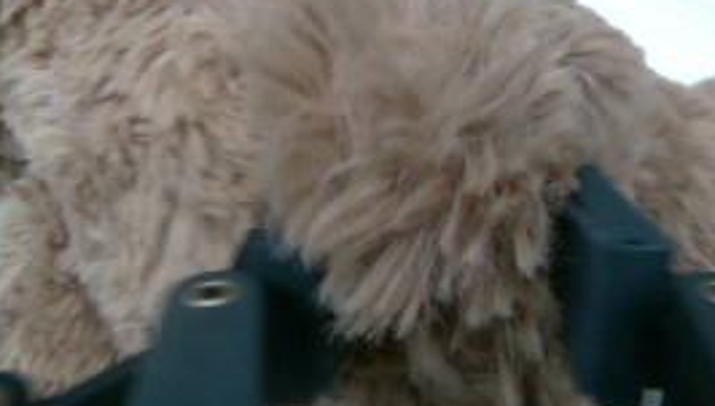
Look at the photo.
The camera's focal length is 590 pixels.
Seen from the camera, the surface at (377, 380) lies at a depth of 3.6 inches.
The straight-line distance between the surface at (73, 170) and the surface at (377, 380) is 2.8 inches.
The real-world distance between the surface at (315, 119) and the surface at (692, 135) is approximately 3.9 inches.
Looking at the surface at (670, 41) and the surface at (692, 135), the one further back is the surface at (670, 41).
